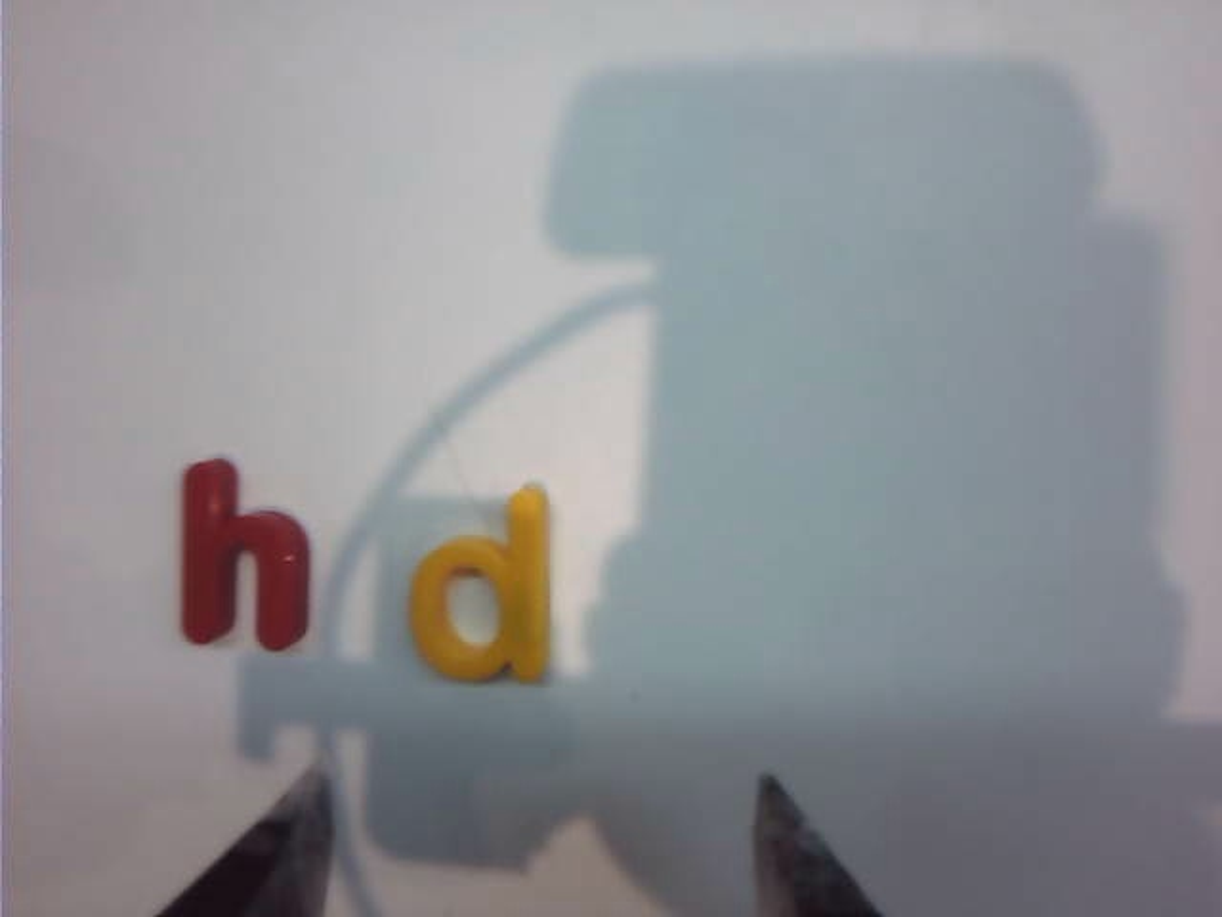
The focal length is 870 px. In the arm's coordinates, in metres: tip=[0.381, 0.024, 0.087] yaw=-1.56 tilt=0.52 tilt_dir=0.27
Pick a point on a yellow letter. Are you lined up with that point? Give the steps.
Yellow letter: pixel (516, 568)
Where the gripper would land: (620, 656)
Offset right in the picture ~ -0.018 m
Offset up in the picture ~ 0.015 m
Picture right, in the arm's axes = (cos(yaw), sin(yaw)) = (cos(-1.56), sin(-1.56)) = (0.011, -1.000)
Picture up, in the arm's axes = (-sin(yaw), cos(yaw)) = (1.000, 0.011)
Move = offset right * picture right + offset up * picture up = -0.018 * (0.011, -1.000) + 0.015 * (1.000, 0.011) = (0.015, 0.018) m
New position = tip + move = (0.381, 0.024) + (0.015, 0.018) = (0.396, 0.042) m
Distance to move = sqrt(0.015**2 + 0.018**2) = 0.023 m
Lined up (within 0.02 m)? 0.023 >= 0.02, so no
